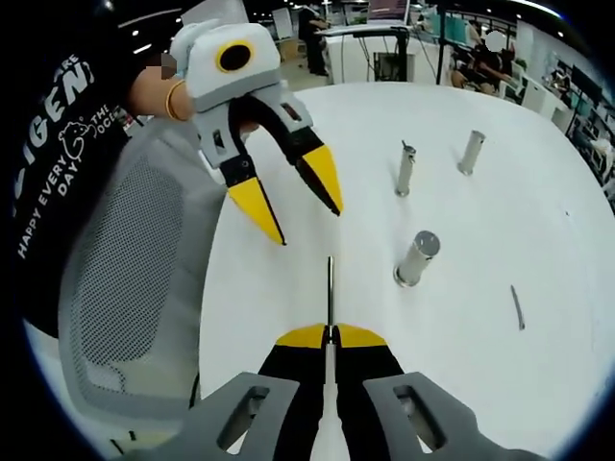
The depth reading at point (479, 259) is 0.165 meters.
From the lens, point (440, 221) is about 0.196 meters away.
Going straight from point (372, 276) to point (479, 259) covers 0.122 meters.
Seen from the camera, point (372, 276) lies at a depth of 0.181 meters.
